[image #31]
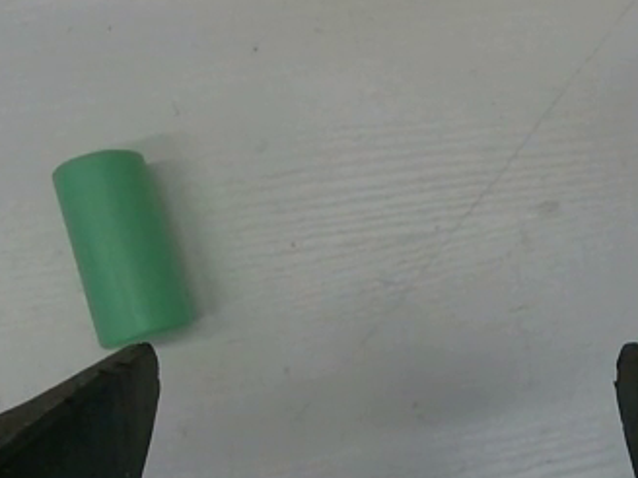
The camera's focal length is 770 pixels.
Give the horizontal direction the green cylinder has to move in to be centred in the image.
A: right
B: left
A: right
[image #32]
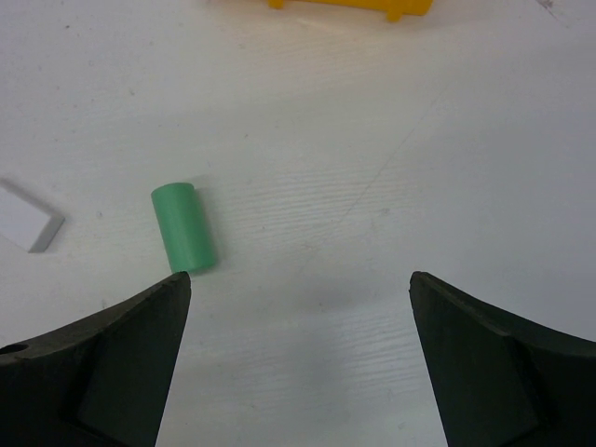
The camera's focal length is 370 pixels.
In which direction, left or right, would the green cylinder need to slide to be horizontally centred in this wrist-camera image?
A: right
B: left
A: right
